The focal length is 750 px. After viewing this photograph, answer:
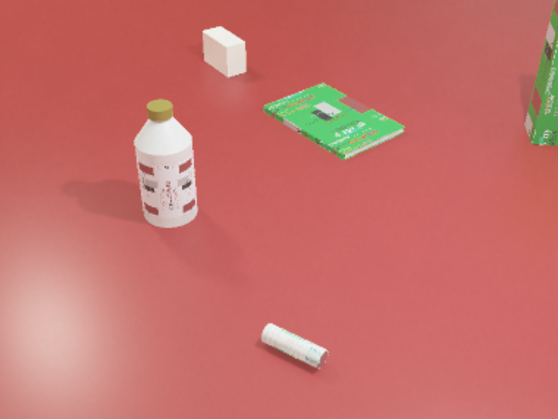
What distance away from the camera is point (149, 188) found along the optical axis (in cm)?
92.7

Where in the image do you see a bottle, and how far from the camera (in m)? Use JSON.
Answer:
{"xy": [166, 168], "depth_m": 0.903}

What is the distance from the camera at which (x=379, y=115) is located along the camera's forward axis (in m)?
1.174

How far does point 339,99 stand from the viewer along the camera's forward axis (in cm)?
121.6

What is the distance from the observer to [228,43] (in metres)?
1.273

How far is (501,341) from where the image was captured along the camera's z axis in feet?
2.610

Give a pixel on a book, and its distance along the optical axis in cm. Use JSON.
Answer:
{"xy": [334, 121], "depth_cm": 115.8}

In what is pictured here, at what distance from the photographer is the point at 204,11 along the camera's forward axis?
1.535m

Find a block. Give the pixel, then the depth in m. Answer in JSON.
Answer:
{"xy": [223, 52], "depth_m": 1.276}

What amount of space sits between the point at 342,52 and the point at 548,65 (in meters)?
0.421

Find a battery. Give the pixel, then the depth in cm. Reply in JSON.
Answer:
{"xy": [294, 346], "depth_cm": 76.4}

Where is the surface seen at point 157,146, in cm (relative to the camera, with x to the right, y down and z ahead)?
(-14.3, -7.4, 89.2)

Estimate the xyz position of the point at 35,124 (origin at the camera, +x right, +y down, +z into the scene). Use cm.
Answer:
(-37.3, -13.0, 116.4)

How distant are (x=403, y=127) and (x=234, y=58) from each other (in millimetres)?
325

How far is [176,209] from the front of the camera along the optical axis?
0.942 m

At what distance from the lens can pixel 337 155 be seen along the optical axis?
3.588ft
